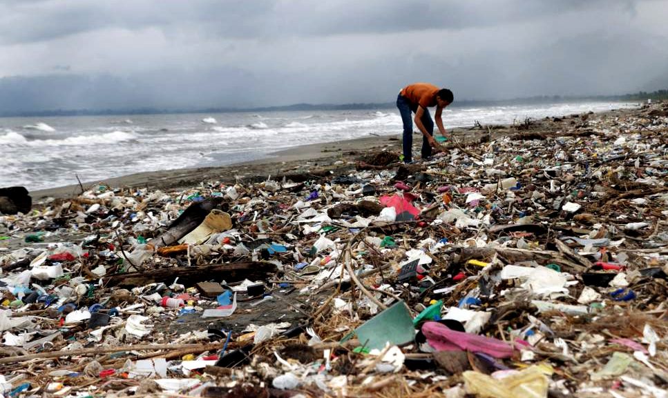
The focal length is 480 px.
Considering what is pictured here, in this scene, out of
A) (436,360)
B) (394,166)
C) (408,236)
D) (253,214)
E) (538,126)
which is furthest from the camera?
(538,126)

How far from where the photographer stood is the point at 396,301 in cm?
292

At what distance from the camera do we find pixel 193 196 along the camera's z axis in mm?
7922

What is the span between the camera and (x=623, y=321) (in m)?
2.14

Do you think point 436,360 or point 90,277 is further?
point 90,277

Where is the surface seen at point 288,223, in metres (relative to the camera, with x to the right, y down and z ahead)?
(-0.53, 0.28, 5.64)

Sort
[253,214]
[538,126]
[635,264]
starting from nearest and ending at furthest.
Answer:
[635,264]
[253,214]
[538,126]

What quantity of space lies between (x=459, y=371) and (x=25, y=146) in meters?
26.3

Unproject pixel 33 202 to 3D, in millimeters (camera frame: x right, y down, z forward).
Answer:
(-5916, 68, 9516)

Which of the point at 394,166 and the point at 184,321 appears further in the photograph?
the point at 394,166

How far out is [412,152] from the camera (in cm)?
1123

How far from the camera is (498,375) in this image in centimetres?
191

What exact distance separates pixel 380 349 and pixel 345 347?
0.62ft

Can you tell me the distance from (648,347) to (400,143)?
13908 millimetres

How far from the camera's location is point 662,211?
14.1 ft

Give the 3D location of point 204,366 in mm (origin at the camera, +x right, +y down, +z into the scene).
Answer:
(-701, 906, 2607)

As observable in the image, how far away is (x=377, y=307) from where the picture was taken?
291 cm

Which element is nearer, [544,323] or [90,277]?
[544,323]

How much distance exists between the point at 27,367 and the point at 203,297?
129 centimetres

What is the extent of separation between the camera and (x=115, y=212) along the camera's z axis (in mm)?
7461

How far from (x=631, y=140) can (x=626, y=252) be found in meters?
6.66

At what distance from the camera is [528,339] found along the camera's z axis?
2170mm

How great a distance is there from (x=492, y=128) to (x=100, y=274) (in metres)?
14.0
